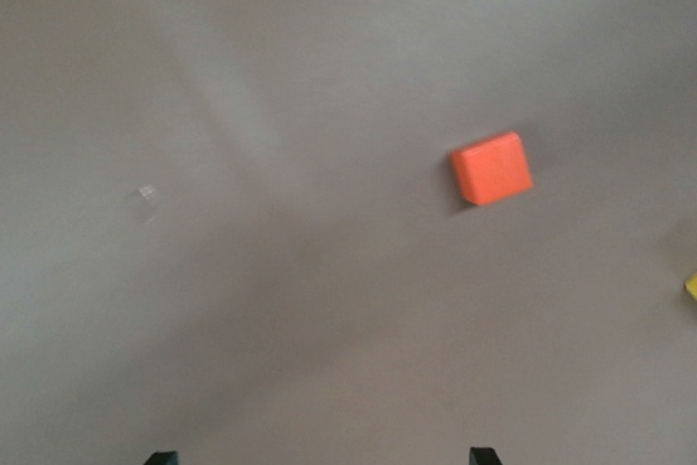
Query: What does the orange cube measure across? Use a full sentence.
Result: The width across the orange cube works out to 60 mm.
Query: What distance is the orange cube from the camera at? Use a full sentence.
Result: Relative to the camera, the orange cube sits at a depth of 412 mm.
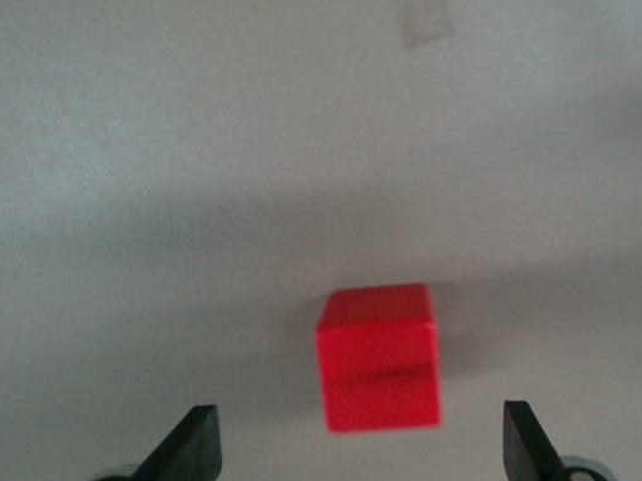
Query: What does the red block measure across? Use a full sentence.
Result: The width across the red block works out to 49 mm.
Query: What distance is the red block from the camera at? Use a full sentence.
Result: Relative to the camera, the red block sits at a depth of 199 mm.
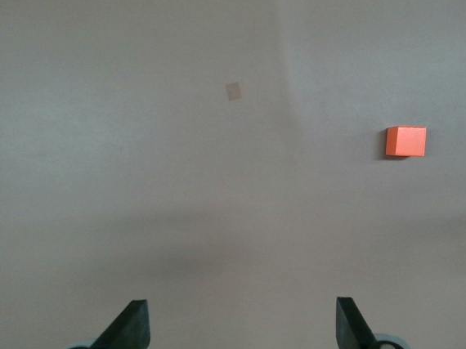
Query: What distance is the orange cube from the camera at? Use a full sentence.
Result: Relative to the camera, the orange cube sits at a depth of 523 mm.
